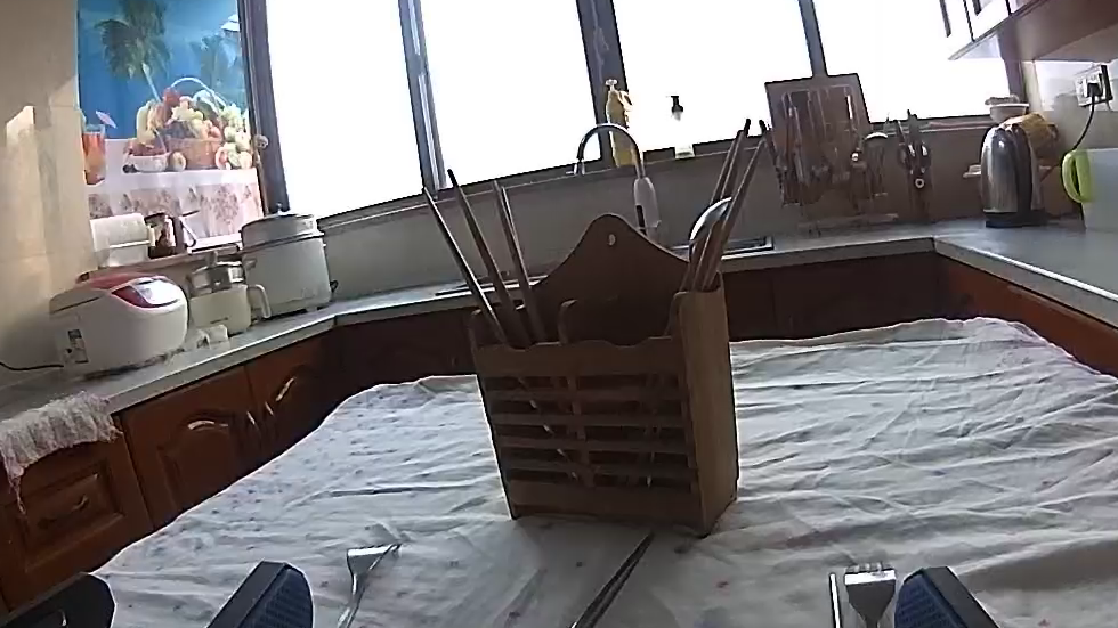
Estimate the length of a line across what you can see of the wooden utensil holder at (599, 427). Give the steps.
Real size ≈ 15.7 cm
Edge pixels: (492, 438), (734, 405)
Size in pixels = √((734 − 492)² + (438 − 405)²) = 244 px
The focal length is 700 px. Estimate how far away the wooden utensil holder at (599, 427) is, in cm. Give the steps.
Distance = focal length × real size ÷ size in pixels = 700 × 15.7 ÷ 244 = 45.0 cm
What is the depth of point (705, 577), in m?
0.35
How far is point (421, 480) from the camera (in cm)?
55.4
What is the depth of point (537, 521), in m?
0.45
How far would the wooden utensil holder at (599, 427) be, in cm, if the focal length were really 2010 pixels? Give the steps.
Distance = focal length × real size ÷ size in pixels = 2010 × 15.7 ÷ 244 = 129.3 cm
